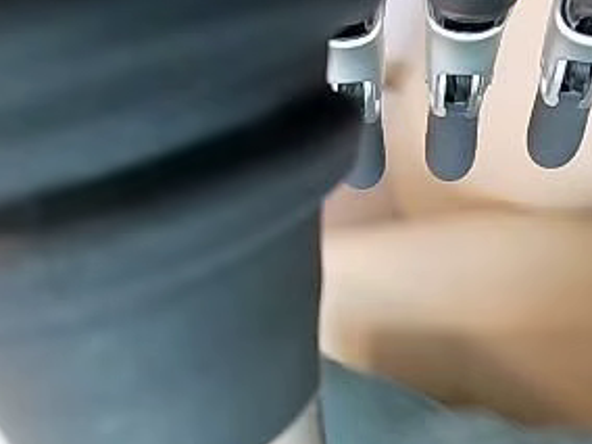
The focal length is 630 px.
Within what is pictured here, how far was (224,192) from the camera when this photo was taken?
0.190ft

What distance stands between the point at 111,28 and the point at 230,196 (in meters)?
0.02

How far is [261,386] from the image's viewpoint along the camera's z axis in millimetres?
71

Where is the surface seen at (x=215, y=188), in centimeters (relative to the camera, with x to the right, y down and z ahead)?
(-0.7, -0.3, 5.8)

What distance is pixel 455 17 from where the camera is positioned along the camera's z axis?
135 mm

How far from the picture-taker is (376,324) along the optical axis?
23.60 inches

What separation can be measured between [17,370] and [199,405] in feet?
0.06

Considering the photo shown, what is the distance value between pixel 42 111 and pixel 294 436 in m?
0.05

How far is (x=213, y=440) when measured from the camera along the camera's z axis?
7.1 cm

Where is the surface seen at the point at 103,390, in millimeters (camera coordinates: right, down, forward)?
(-18, 16, 66)

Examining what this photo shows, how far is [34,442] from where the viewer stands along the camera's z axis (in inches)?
2.79

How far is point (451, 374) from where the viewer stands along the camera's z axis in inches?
21.92

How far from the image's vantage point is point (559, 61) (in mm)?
136

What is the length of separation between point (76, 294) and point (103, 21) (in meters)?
0.02

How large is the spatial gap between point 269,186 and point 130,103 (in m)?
0.01

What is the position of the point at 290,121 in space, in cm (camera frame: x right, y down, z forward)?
(0.0, -0.9, 6.1)

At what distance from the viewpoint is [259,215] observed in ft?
0.20

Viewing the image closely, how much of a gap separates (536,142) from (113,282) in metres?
0.15
